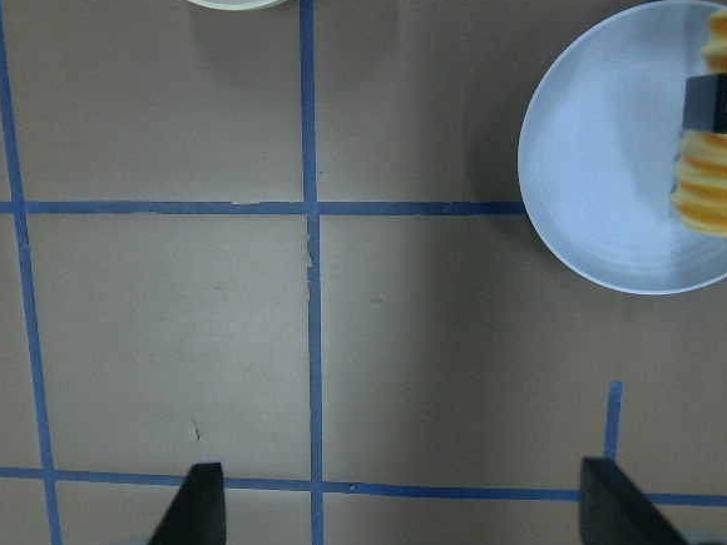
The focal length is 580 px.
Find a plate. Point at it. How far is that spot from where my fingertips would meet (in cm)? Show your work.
Where the fingertips would meet: at (398, 472), depth ≈ 16.0 cm
Plate: at (602, 124), depth ≈ 42.4 cm
Ahead = object depth − fingertip depth = 42.4 − 16.0 = 26.4 cm
Right of the fingertips ≈ 16.9 cm
Down from the fingertips ≈ -15.9 cm
Total distance = √(ahead² + right² + down²) = √(26.4² + 16.9² + (-15.9)²) = 35.1 cm
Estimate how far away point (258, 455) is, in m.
0.50
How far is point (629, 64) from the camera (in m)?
0.41
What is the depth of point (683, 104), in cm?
41.8
